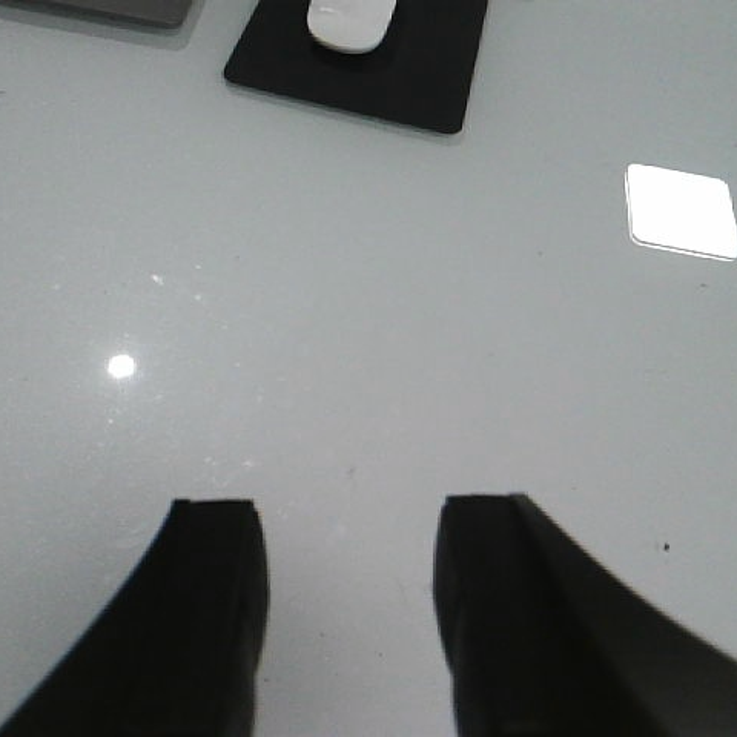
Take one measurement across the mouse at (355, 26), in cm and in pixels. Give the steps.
Actual size ≈ 5.4 cm
Opposite edges: (309, 26), (387, 26)
Size in the image = 387 − 309 = 78 px
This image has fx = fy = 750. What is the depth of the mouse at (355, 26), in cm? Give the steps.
Depth = focal length × actual size ÷ size in the image = 750 × 5.4 ÷ 78 = 51.9 cm
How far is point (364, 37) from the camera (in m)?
0.52
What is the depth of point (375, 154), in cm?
48.2
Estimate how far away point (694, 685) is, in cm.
7.0
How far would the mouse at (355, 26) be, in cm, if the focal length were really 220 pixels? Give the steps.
Depth = focal length × actual size ÷ size in the image = 220 × 5.4 ÷ 78 = 15.2 cm
